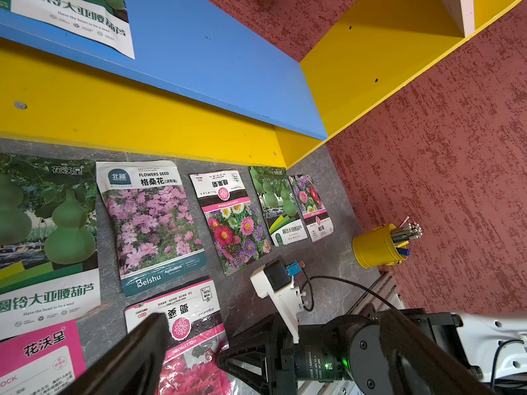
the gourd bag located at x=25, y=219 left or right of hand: left
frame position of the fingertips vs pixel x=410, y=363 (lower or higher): higher
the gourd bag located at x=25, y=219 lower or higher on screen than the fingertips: higher
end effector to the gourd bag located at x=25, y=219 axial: 5 in
